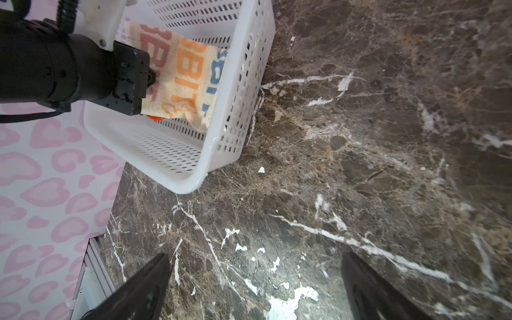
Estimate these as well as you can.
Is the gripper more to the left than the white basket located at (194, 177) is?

no

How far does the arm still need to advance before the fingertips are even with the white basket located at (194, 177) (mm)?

82 mm along the approach axis.

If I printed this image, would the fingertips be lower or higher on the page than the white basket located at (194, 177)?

The fingertips are lower in the image.

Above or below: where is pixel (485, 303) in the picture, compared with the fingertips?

In the picture, pixel (485, 303) is below the fingertips.

